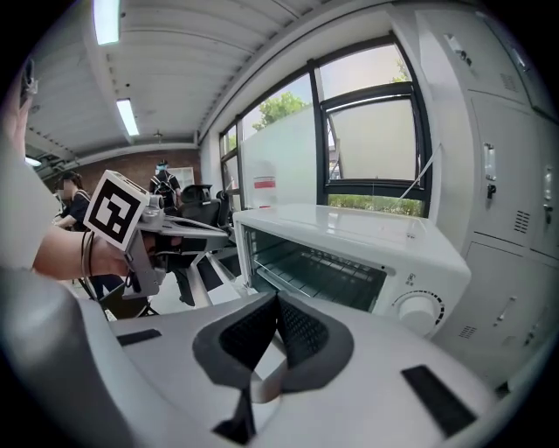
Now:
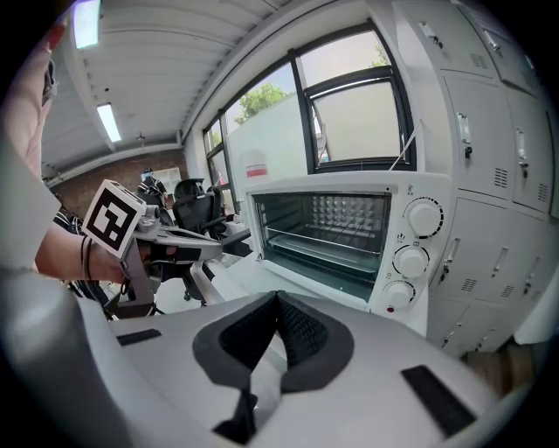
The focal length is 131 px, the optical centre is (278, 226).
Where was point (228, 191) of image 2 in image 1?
[238, 196]
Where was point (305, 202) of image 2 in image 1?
hidden
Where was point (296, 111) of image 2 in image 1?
[311, 124]
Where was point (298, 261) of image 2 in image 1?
hidden
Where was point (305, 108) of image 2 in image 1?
[320, 122]
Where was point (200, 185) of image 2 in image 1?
[207, 191]
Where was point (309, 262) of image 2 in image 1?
hidden
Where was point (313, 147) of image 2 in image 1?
[324, 163]
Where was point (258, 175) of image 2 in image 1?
[266, 187]
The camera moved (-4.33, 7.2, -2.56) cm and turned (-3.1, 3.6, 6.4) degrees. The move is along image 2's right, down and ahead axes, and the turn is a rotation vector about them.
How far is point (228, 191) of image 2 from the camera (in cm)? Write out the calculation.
In image 1: (238, 196)
Lens distortion: small
Corrected for the turn = (238, 196) rotated by (3.1, -3.6, -6.4) degrees = (225, 193)
Shift in x = 225 - 228 = -3 px, too small to triangulate
Estimated depth ≈ 256.7 cm
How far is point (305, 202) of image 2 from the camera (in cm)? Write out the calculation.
In image 1: hidden, so can't triangulate
Estimated depth ≈ 51.7 cm
